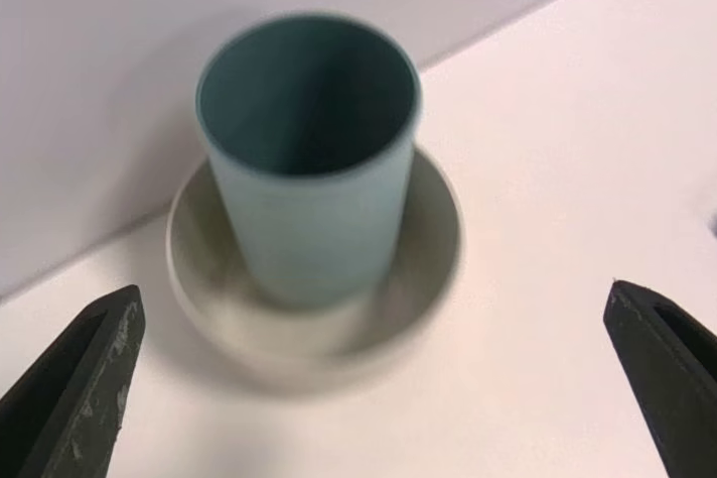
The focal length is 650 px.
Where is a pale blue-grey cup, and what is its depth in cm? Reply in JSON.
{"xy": [308, 98], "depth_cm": 27.2}
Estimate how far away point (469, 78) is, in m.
0.351
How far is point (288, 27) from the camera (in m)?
0.241
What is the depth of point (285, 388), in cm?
28.8
